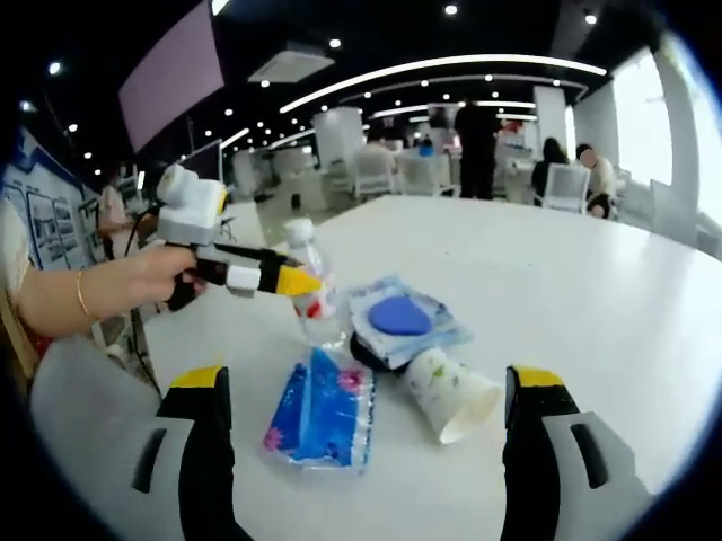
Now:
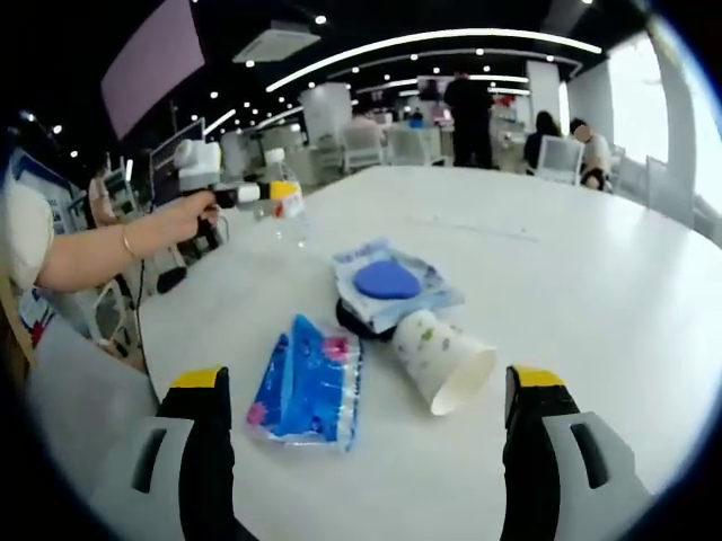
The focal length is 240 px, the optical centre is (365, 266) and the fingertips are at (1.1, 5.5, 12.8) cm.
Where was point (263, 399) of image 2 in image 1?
[279, 425]
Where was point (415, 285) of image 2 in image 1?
[427, 323]
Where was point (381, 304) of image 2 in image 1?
[395, 341]
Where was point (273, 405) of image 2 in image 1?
[291, 431]
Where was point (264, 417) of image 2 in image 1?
[280, 441]
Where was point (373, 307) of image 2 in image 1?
[388, 343]
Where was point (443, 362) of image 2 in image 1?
[452, 398]
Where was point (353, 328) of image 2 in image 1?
[367, 362]
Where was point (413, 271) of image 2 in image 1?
[424, 308]
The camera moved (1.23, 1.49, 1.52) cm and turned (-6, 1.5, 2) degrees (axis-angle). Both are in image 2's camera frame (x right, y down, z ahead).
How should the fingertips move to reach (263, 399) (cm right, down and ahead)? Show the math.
Same point in image 1: (279, 425)
Lens distortion: too large to triangulate
Depth by eye: about 19.5 cm
Right of the camera: about -10.1 cm
Down from the camera: about 13.3 cm
From the fingertips = (right, down, depth) - fingertips = (-10.1, 13.3, 19.5) - (1.1, 5.5, 12.8) = (-11.2, 7.8, 6.7) cm
Between the fingers? no
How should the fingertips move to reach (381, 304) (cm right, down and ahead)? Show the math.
Same point in image 1: (395, 341)
Lens distortion: small
With the camera's turn undone = (395, 341) rotated by (6, -1.5, -2) degrees = (390, 313)
Disparity in x = 390 - 381 = 9 px, too small to triangulate
Depth by eye: about 25.8 cm
Right of the camera = (x - centre x) * depth / focal length = (381 - 365) * 25.8 / 240 = 1.7 cm
Down from the camera = (y - centre y) * depth / focal length = (304 - 266) * 25.8 / 240 = 4.1 cm
From the fingertips = (right, down, depth) - fingertips = (1.7, 4.1, 25.8) - (1.1, 5.5, 12.8) = (0.6, -1.4, 13.0) cm
Between the fingers? no
